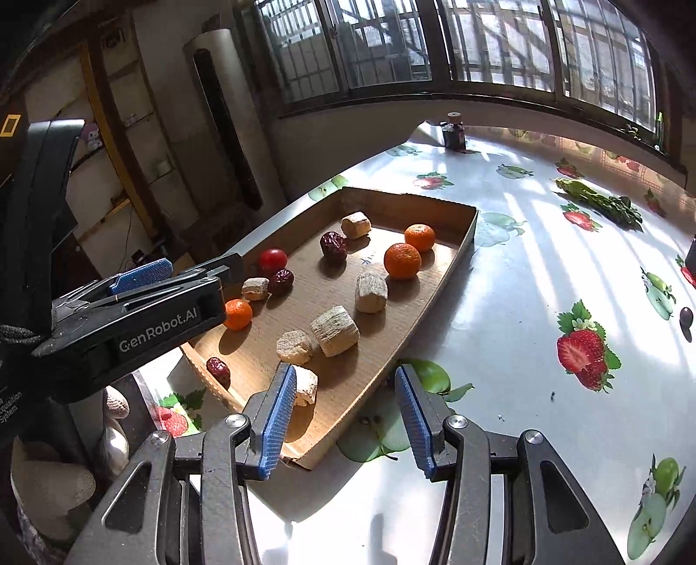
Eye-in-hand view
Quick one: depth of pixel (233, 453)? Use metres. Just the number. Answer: 0.061
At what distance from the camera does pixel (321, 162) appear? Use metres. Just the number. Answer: 1.654
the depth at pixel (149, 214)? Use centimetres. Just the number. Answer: 141.7
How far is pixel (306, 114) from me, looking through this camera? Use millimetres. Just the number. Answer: 1434
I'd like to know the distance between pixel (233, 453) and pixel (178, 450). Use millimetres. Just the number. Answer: 20
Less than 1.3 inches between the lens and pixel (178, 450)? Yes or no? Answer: no
